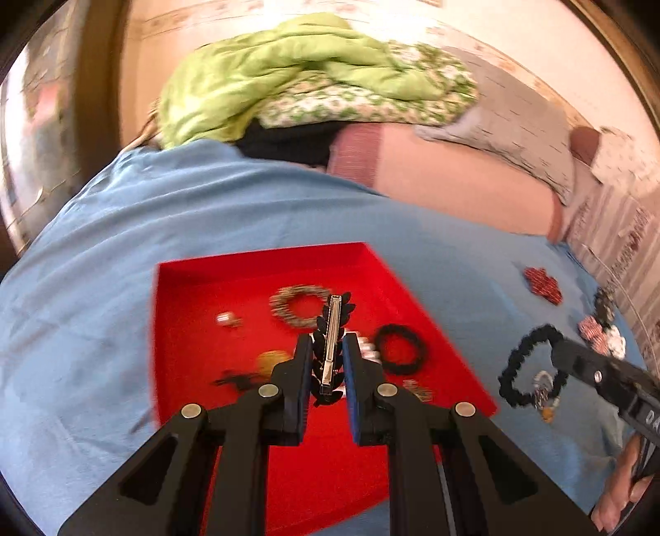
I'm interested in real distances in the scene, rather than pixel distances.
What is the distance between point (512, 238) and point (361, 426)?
0.705 metres

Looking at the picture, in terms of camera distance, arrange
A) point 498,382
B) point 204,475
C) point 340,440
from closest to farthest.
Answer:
point 204,475 → point 340,440 → point 498,382

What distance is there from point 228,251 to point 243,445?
0.271 metres

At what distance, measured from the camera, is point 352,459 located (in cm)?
14.5

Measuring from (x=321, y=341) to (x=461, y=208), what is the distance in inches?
24.24

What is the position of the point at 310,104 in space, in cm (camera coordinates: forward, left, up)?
(48.6, 4.1, 39.3)

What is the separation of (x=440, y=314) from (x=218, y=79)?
0.661 metres

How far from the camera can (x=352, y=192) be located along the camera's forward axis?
51.5 cm

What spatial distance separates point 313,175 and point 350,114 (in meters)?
0.179

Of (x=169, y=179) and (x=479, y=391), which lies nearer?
(x=479, y=391)

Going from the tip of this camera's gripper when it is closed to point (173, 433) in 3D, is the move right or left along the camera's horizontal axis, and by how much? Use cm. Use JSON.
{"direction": "left", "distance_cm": 4.5}

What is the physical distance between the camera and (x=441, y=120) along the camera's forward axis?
497mm

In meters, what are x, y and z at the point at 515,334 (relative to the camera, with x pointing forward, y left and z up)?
(0.277, -0.261, -0.082)

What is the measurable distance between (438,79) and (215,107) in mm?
523

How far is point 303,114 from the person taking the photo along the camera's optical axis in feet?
1.628

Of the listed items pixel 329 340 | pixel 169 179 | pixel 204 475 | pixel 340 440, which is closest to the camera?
pixel 204 475

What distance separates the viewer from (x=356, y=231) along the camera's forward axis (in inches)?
15.53

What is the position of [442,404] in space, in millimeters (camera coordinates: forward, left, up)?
(190, -103, -116)

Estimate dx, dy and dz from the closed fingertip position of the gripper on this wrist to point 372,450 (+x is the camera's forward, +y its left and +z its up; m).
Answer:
(0.022, -0.033, -0.095)

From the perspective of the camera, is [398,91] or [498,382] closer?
[498,382]

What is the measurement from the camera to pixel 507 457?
0.042 metres

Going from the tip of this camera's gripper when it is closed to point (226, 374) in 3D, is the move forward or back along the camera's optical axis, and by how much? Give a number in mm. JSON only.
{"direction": "forward", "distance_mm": 46}

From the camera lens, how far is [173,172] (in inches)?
16.52

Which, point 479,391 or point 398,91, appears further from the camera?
point 398,91

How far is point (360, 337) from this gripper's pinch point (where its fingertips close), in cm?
11.1

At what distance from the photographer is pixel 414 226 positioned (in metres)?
0.457

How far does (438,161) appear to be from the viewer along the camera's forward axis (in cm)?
53.8
